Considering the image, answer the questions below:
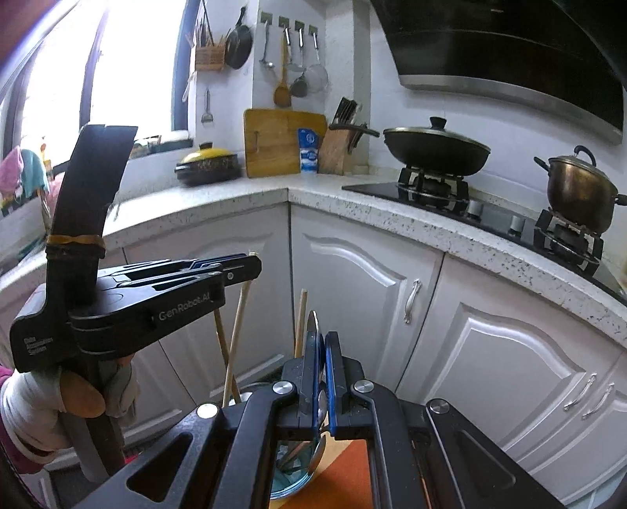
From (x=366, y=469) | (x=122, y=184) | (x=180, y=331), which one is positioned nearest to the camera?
(x=366, y=469)

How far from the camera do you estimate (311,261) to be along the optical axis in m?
0.696

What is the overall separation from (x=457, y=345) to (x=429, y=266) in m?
0.179

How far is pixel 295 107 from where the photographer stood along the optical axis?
32.89 inches

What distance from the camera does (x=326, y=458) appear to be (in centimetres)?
27.6

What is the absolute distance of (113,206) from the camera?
591mm

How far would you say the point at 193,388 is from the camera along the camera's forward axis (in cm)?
68.5

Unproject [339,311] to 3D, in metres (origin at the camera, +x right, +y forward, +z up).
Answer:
(0.066, 0.679, -0.096)

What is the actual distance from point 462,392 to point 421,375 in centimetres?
11.6

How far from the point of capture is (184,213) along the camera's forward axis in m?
0.460

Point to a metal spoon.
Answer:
[320,407]

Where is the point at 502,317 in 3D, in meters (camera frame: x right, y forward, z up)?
(0.333, 0.335, -0.071)

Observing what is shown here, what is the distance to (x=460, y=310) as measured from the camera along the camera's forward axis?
15.74 inches

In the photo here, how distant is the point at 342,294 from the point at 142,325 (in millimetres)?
584

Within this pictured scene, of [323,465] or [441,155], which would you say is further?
[441,155]

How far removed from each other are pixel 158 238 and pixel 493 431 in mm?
917

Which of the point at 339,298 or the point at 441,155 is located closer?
the point at 441,155

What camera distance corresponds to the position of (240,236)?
2.011 ft
